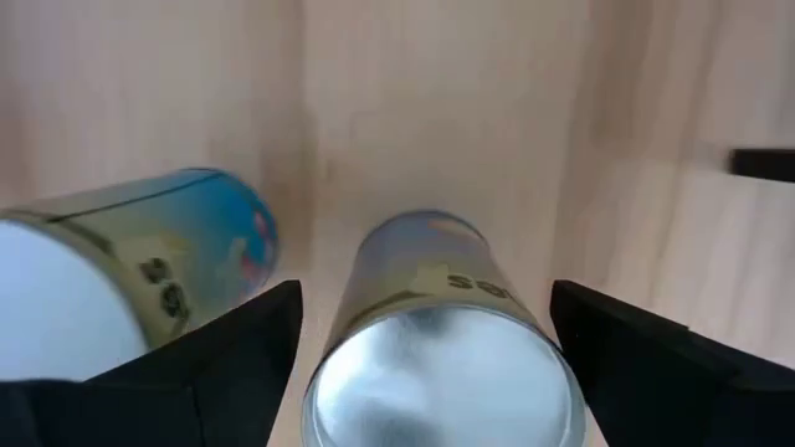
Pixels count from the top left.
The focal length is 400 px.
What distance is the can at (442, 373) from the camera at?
9.0 cm, roughly.
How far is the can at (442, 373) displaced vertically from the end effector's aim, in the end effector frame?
Go 0.7 cm down.
